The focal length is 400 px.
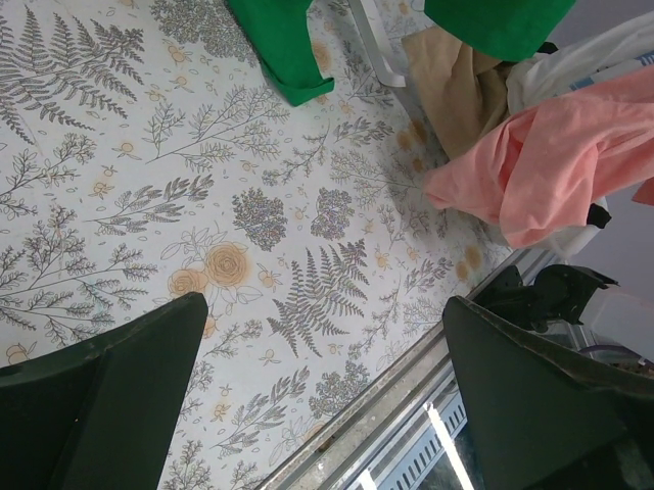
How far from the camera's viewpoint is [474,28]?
1.290ft

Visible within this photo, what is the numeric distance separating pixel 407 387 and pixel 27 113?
1.449ft

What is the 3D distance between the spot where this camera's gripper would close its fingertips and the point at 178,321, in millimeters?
51

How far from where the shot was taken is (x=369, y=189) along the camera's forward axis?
0.488 meters

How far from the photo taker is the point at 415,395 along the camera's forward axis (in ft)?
1.533

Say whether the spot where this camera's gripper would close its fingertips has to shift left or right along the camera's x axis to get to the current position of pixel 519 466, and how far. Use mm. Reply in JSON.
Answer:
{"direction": "right", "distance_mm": 47}

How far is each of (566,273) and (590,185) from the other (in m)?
0.120

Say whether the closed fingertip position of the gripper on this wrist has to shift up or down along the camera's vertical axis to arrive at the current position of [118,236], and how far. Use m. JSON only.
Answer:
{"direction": "up", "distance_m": 0.030}

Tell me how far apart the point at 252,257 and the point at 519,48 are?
1.075ft

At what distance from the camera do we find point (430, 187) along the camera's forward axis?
45.7 cm

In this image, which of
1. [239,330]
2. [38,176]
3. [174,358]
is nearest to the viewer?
[174,358]

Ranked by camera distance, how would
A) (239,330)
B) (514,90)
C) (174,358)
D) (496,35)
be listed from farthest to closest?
1. (514,90)
2. (496,35)
3. (239,330)
4. (174,358)

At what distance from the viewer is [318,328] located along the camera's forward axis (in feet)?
1.322

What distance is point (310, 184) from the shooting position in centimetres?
43.3

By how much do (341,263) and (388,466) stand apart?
0.223 m

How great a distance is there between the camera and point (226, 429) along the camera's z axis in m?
0.328

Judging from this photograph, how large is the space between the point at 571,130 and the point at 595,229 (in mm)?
286

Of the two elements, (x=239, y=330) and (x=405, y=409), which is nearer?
(x=239, y=330)

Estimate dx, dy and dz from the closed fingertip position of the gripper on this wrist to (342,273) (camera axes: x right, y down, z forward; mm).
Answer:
(18, 6, 288)

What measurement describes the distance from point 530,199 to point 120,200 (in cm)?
39.7

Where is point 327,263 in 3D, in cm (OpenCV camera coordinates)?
(-0.2, 1.4, 42.7)

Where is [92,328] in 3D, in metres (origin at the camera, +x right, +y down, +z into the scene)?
(-0.172, 0.056, 0.285)

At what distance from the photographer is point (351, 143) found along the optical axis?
485 mm

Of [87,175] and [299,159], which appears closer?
[87,175]

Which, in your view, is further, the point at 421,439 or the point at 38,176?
the point at 421,439

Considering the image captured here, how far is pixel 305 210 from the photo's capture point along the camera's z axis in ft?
1.384

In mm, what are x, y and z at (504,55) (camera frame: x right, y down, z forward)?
(173, -193, 388)
